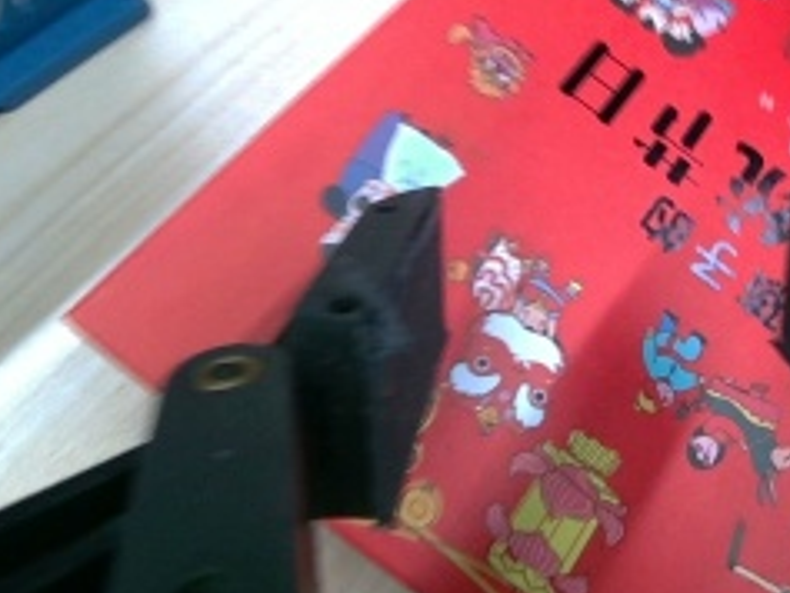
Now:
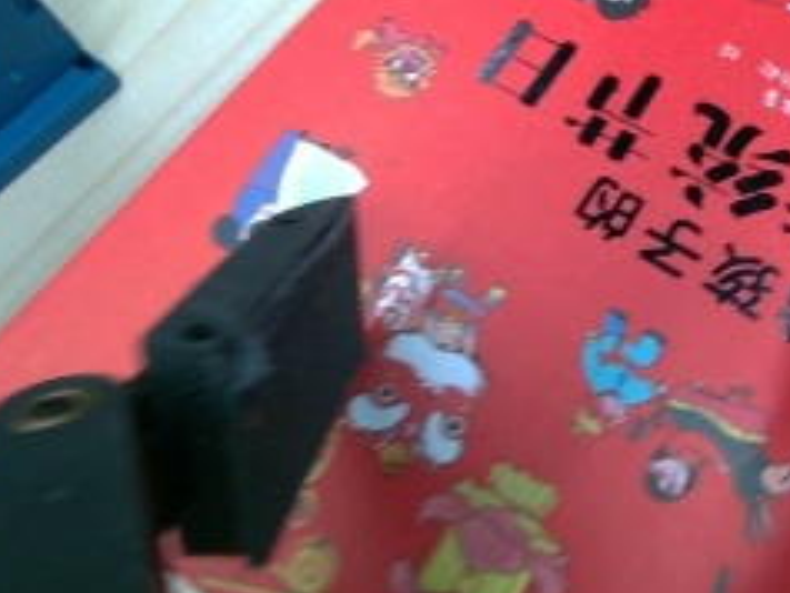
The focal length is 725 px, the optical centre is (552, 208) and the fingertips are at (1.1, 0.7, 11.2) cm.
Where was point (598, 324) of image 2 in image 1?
[655, 322]
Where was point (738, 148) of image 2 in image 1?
[768, 187]
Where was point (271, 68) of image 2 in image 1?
[373, 47]
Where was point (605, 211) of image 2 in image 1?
[663, 226]
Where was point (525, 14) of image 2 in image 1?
[602, 37]
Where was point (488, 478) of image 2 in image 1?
[566, 441]
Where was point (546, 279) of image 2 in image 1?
[616, 279]
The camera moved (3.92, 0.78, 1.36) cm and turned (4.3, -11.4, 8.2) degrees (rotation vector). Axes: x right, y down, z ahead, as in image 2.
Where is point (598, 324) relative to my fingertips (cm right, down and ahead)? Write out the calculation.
In image 1: (655, 322)
Lens distortion: small
With the camera's turn undone = (655, 322) rotated by (-4.3, 11.4, -8.2) degrees = (832, 358)
Parallax in x = 832 - 598 = 234 px
Pixels from centre = 832 - 552 = 280 px
Depth = (focal length * move right - pixels from centre * move ahead) / parallax = (725 * 3.92 - 280 * 1.36) / 234 = (2842 - 380.8) / 234 = 2461.2 / 234 = 10.5 cm
Right of the camera = (x - centre x) * depth / focal length = (598 - 552) * 10.5 / 725 = 0.7 cm
Down from the camera = (y - centre y) * depth / focal length = (324 - 208) * 10.5 / 725 = 1.7 cm
Offset = (right, down, depth) - fingertips = (0.7, 1.7, 10.5) - (1.1, 0.7, 11.2) = (-0.4, 1.0, -0.7) cm
Between the fingers? yes
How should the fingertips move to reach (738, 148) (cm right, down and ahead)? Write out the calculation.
In image 1: (768, 187)
Lens distortion: small
With the camera's turn undone = (768, 187) rotated by (-4.3, 11.4, -8.2) degrees = (935, 198)
Parallax in x = 935 - 738 = 197 px
Pixels from centre = 935 - 552 = 383 px
Depth = (focal length * move right - pixels from centre * move ahead) / parallax = (725 * 3.92 - 383 * 1.36) / 197 = (2842 - 520.88) / 197 = 2321.12 / 197 = 11.8 cm
Right of the camera = (x - centre x) * depth / focal length = (738 - 552) * 11.8 / 725 = 3.0 cm
Down from the camera = (y - centre y) * depth / focal length = (148 - 208) * 11.8 / 725 = -1.0 cm
Offset = (right, down, depth) - fingertips = (3.0, -1.0, 11.8) - (1.1, 0.7, 11.2) = (1.9, -1.7, 0.6) cm
Between the fingers? maybe
